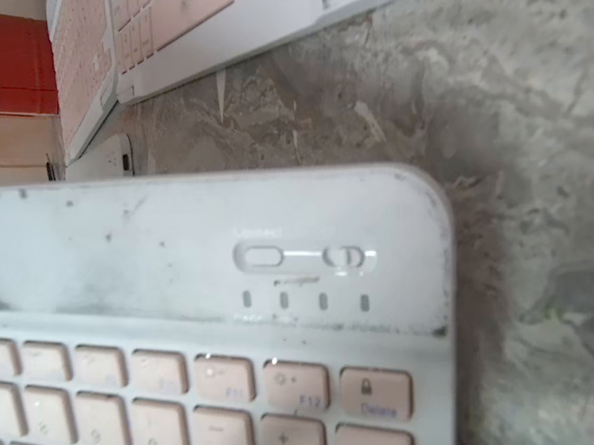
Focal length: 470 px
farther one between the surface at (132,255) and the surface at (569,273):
The surface at (132,255).
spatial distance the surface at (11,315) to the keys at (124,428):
41mm.
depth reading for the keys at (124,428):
123mm.
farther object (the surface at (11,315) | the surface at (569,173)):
The surface at (11,315).
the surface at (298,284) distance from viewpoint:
97mm.
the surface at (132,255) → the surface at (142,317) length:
14mm.
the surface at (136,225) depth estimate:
110mm.
